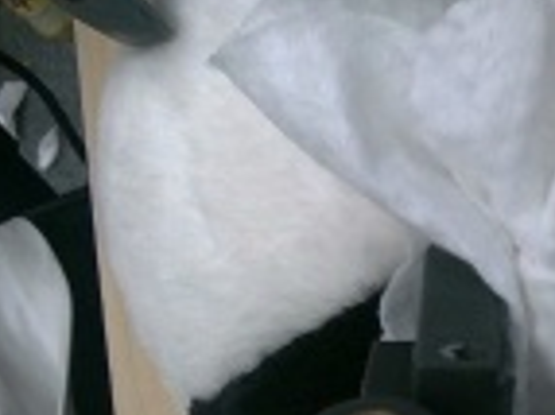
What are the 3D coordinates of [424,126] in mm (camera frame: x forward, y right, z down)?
(89, 16, -9)

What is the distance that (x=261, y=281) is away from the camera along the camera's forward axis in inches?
5.41

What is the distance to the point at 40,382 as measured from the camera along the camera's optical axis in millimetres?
358

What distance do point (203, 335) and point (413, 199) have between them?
6.3 centimetres

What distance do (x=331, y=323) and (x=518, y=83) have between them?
0.063 m

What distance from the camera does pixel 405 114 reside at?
0.090 m

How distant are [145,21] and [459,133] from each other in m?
0.060

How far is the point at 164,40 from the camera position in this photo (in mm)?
139

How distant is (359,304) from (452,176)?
48mm

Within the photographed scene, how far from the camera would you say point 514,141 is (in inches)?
3.27

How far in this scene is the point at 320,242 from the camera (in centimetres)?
13.2

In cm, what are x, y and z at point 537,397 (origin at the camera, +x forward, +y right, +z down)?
(8.5, 2.7, 2.0)

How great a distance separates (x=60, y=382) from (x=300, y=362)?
0.786 feet

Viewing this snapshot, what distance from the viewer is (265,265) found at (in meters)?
0.137

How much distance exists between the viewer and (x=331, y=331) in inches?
5.32

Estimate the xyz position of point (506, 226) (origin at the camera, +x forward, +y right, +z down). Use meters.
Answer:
(0.086, 0.024, 0.002)

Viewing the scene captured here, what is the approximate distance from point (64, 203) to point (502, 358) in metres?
0.412

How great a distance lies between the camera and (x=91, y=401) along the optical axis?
357 millimetres
